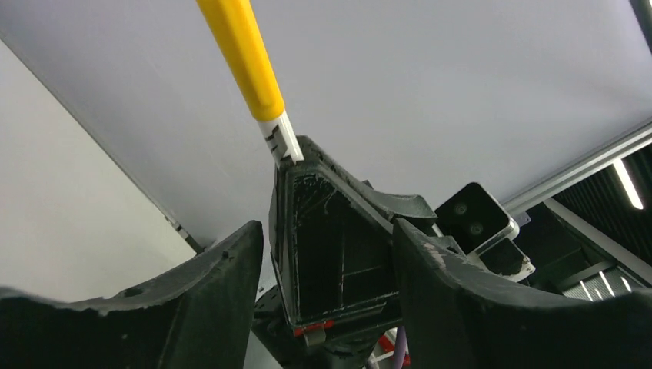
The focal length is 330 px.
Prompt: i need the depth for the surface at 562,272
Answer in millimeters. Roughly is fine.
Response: About 4374 millimeters.

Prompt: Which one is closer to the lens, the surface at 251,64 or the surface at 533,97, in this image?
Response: The surface at 251,64.

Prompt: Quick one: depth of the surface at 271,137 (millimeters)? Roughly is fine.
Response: About 108 millimeters.

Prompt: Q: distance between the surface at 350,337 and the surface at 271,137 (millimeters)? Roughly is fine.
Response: About 117 millimeters.

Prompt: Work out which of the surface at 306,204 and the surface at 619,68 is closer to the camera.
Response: The surface at 306,204.

